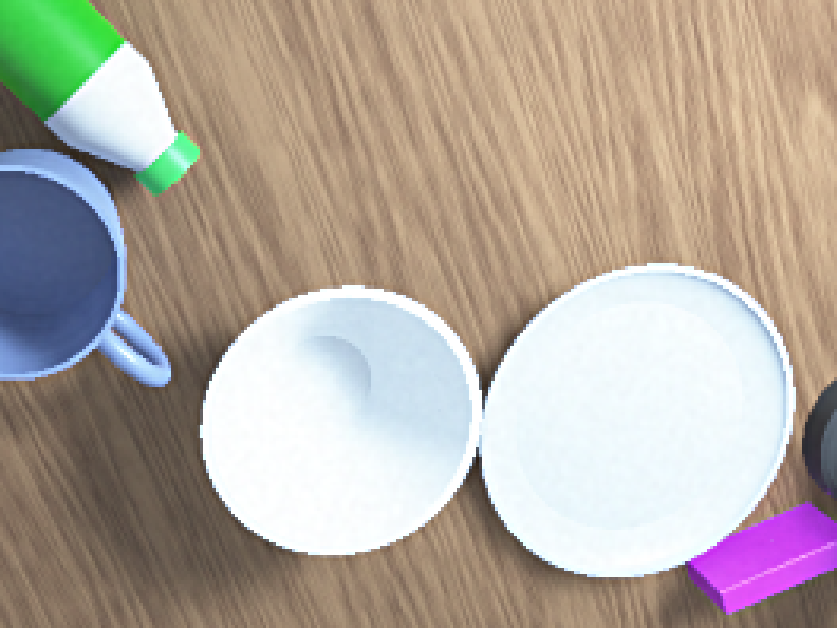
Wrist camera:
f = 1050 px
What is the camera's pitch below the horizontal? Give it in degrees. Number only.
68
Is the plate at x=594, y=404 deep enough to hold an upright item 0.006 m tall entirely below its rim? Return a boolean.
true
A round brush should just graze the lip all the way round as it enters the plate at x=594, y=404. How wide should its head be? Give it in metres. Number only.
0.177
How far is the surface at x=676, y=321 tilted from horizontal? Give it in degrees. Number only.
2
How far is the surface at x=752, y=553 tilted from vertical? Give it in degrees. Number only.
0
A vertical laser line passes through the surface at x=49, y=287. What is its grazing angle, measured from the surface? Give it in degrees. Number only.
90
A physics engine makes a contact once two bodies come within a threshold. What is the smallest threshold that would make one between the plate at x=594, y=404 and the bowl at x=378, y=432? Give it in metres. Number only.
0.045
